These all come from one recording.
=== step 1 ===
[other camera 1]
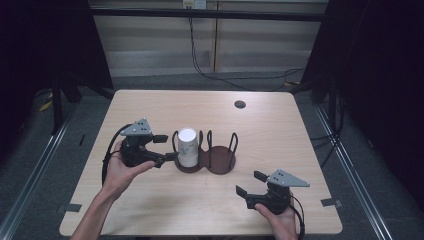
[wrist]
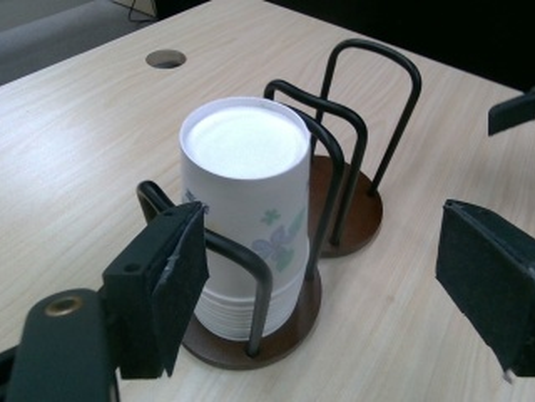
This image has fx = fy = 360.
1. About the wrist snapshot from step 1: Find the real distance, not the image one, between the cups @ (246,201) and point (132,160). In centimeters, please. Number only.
23.3
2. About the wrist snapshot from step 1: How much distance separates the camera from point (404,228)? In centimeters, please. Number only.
30.3
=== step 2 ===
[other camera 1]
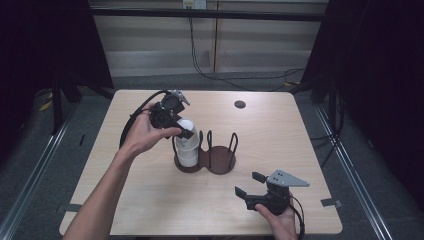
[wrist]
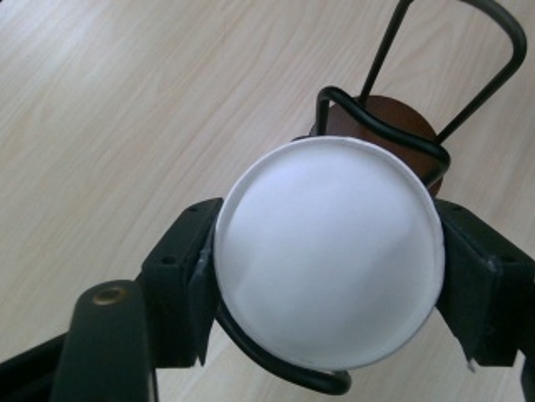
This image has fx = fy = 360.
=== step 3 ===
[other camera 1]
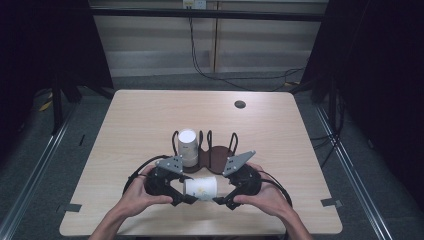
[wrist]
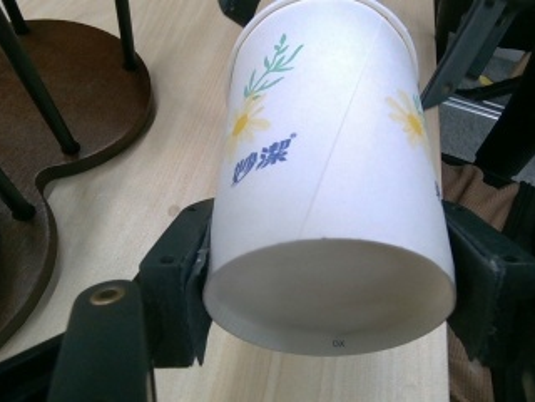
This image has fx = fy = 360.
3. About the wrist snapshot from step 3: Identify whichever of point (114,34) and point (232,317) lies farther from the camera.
point (114,34)
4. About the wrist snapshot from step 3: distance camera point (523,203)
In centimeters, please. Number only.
31.0
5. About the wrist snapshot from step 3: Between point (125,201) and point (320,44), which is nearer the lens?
point (320,44)
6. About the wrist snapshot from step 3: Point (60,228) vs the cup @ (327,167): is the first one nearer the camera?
no
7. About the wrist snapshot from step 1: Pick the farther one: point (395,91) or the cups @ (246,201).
point (395,91)
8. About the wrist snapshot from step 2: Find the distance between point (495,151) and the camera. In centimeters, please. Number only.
28.0
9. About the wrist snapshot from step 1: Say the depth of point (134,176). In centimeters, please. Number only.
32.6
